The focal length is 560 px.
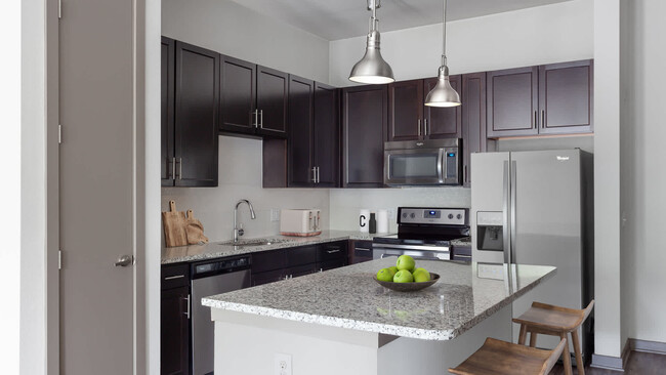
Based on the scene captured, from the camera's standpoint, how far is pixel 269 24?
506cm

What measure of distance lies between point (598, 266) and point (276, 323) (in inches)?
113

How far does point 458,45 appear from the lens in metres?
5.16

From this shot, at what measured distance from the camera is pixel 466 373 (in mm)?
1975

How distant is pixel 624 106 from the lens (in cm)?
431

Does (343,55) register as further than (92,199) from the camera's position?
Yes

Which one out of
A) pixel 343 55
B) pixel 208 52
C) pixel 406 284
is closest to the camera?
pixel 406 284

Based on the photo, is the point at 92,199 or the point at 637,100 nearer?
the point at 92,199

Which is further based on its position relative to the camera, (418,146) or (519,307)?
(418,146)

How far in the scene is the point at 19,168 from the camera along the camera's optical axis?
2.40m

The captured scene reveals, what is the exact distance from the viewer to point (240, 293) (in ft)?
7.16

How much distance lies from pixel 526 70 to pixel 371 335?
345 centimetres

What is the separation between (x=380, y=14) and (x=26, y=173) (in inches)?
135

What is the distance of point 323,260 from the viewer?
4.73m

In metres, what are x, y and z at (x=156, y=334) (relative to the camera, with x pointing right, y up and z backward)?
(-0.96, -0.80, -3.06)

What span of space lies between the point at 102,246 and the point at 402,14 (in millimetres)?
3363

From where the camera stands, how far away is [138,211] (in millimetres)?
2965

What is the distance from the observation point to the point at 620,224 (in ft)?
13.0

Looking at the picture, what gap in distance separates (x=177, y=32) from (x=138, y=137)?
1.45 metres

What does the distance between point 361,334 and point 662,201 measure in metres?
3.61

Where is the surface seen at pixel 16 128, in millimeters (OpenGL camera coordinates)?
(-1359, 253, -2412)

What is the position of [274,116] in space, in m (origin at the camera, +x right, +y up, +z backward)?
(-0.48, 0.58, -4.56)

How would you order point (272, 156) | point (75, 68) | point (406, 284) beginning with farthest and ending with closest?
point (272, 156) > point (75, 68) > point (406, 284)
